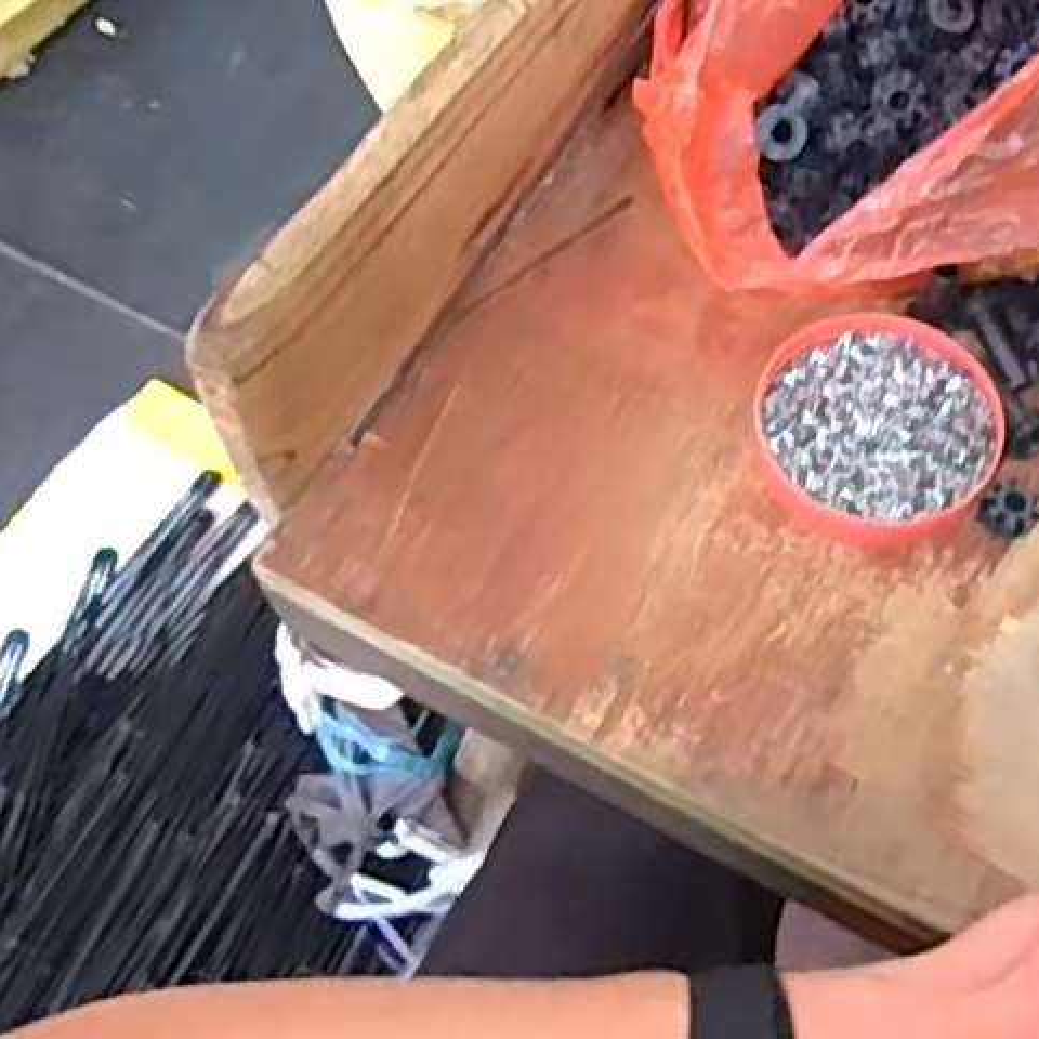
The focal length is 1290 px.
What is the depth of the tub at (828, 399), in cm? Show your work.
Endpoints: (754, 430), (1006, 430)
Real size ≈ 8.5 cm
Apparent size = 1006 - 754 = 252 px
Depth = focal length · real size / apparent size = 1290 · 8.5 / 252 = 43.5 cm
